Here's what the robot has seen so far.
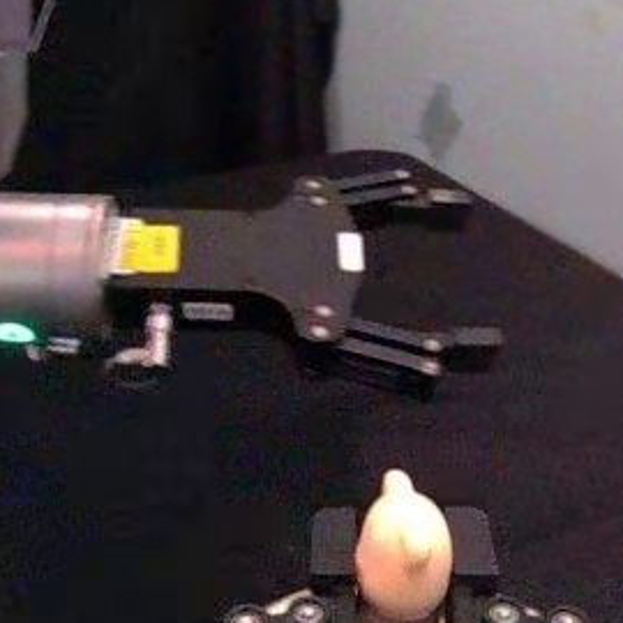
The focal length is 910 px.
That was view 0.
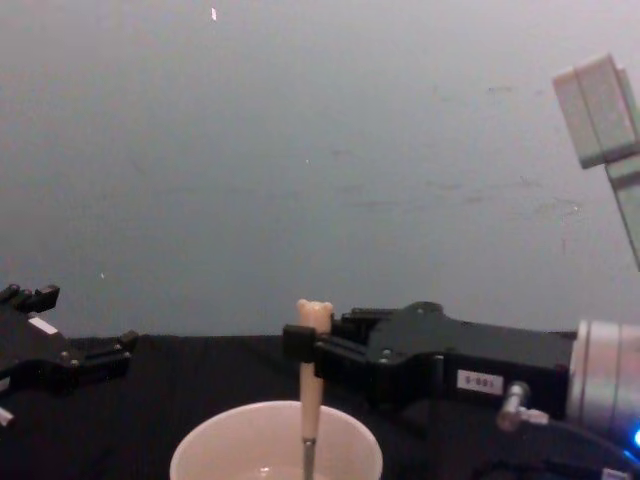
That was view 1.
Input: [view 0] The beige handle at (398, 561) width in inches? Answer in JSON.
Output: {"value_in": 0.6}
